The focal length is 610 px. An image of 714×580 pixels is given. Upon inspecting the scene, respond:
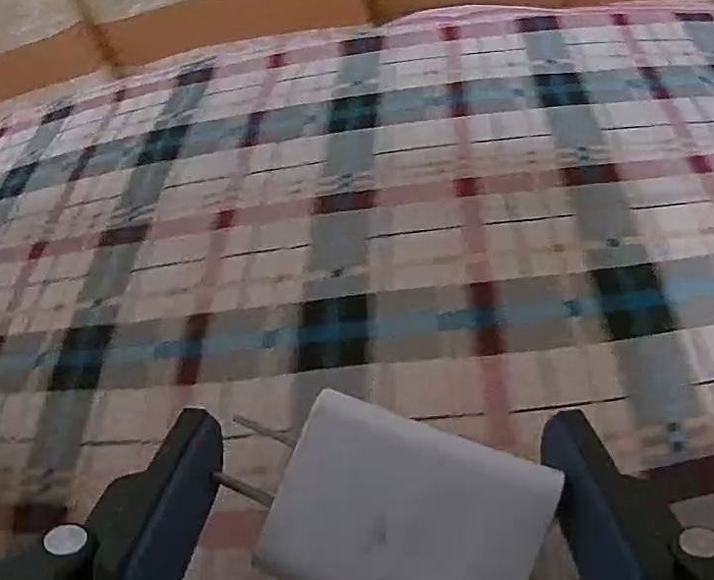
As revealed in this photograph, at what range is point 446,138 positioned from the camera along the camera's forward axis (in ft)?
0.705

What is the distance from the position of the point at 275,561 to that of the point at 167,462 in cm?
2.6

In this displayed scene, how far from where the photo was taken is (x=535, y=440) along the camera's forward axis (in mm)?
134

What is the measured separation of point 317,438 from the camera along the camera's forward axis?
0.103 metres

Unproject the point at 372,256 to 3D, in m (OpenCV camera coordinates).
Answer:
(0.005, -0.010, 0.183)

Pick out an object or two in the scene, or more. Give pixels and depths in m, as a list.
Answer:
- white charger plug (412, 530): 0.097 m

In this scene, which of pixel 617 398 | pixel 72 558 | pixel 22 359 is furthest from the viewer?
pixel 22 359

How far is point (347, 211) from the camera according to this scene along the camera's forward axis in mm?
198

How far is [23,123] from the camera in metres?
0.296

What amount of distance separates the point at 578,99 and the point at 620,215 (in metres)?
0.066

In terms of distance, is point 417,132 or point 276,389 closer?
point 276,389

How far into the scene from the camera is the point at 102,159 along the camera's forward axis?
0.823 feet

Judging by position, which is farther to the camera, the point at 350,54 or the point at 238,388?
the point at 350,54

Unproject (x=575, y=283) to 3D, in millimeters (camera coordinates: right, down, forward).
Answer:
(61, -1, 162)

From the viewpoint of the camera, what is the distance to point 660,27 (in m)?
0.243

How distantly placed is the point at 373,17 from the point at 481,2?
5.5cm

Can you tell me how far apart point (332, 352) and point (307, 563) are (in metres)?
0.071

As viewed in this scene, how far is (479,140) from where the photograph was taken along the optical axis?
21.1cm
